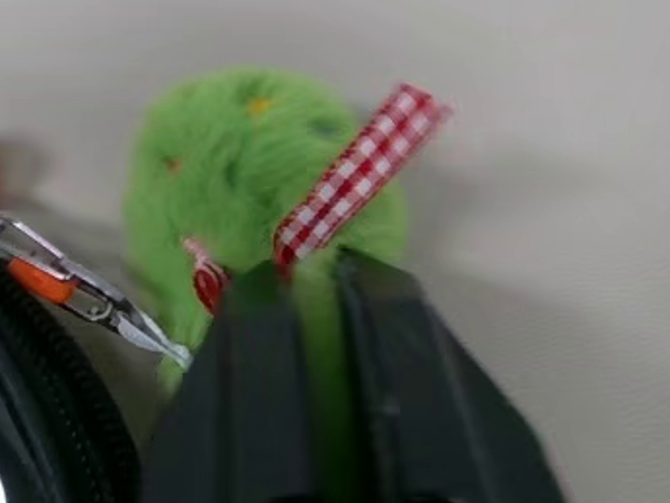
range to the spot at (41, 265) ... 10cm
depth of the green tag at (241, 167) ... 10cm
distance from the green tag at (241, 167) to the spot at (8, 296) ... 4cm
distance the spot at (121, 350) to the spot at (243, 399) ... 5cm
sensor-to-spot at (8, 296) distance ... 10cm
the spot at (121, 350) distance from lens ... 11cm
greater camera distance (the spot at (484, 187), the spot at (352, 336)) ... the spot at (484, 187)
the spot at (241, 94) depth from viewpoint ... 10cm
